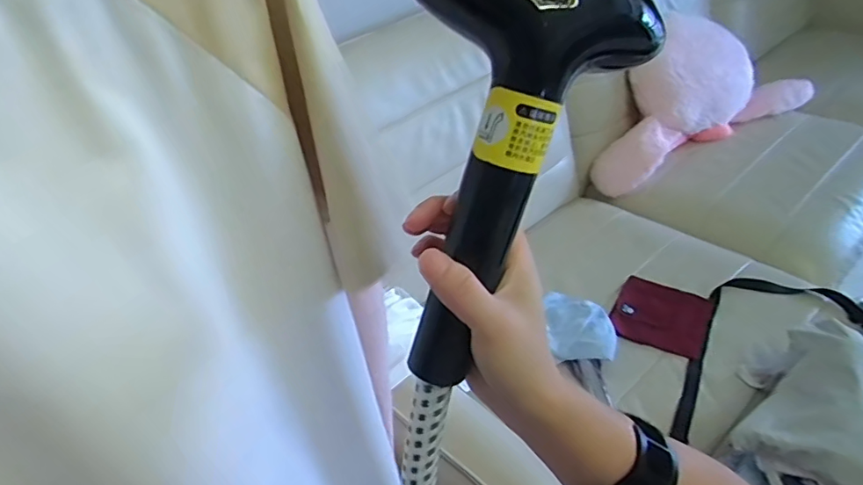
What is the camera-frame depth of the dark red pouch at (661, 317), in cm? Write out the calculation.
Edges: (614, 303), (708, 331)
Actual span parallel to the image plane ≈ 19.6 cm
Span in pixels = √((708 - 614)² + (331 - 303)²) = 98 px
Focal length ≈ 550 px
Depth = focal length × actual span / span in pixels = 550 × 19.6 / 98 = 110.0 cm
